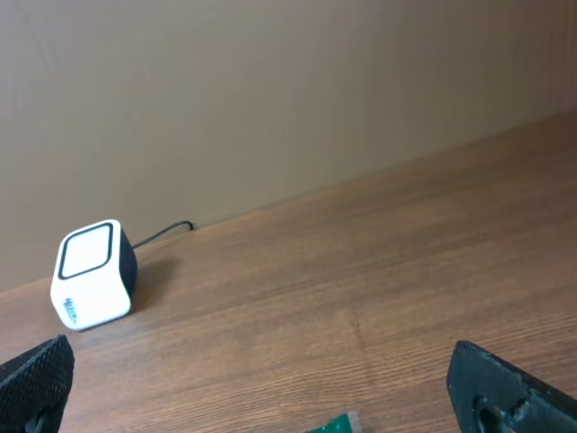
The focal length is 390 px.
Determine whether pixel (x=18, y=407) is positioned farther from the camera than pixel (x=206, y=289). True or false?
False
pixel (x=434, y=409) vs pixel (x=485, y=356), which is further away
pixel (x=434, y=409)
Which is the more distant of pixel (x=408, y=178) and pixel (x=403, y=302)?
pixel (x=408, y=178)
Give the depth of pixel (x=256, y=175) relative to the camera. (Unit: centimeters)
60.8
I'm wondering how far pixel (x=434, y=409) is from pixel (x=403, y=302). (Unit: centimeters)
10.9
